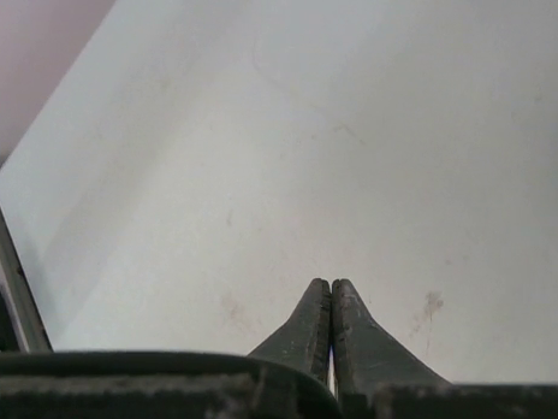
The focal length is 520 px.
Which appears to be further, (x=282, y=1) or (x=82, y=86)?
(x=82, y=86)

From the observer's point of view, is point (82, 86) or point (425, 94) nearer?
point (425, 94)

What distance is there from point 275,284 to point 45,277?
0.28 meters

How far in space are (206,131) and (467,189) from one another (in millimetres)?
230

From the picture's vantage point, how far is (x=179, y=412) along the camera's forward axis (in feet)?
0.11

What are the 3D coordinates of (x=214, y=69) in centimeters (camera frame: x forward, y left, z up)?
(45.2, 5.3, 11.9)

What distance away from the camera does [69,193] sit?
532 millimetres

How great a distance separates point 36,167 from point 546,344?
0.54 metres

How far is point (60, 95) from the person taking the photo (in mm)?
605

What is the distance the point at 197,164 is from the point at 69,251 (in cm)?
16.8

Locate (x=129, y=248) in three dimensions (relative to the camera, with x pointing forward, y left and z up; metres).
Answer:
(0.450, 0.124, -0.033)

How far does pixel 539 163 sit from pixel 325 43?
0.19 metres

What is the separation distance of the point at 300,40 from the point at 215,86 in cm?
8.6

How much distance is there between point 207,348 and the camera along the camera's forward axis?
36.3 centimetres

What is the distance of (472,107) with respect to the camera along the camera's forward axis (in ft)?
0.97

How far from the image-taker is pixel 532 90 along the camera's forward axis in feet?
0.90

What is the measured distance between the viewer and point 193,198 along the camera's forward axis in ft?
1.38

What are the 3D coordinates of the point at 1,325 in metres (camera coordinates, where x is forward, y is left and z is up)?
(0.516, 0.262, -0.111)

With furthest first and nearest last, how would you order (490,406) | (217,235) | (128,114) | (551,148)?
1. (128,114)
2. (217,235)
3. (551,148)
4. (490,406)

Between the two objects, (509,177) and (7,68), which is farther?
(7,68)

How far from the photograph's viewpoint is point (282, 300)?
1.105ft

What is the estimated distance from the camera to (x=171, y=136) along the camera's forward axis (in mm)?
461

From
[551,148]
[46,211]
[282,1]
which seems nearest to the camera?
[551,148]
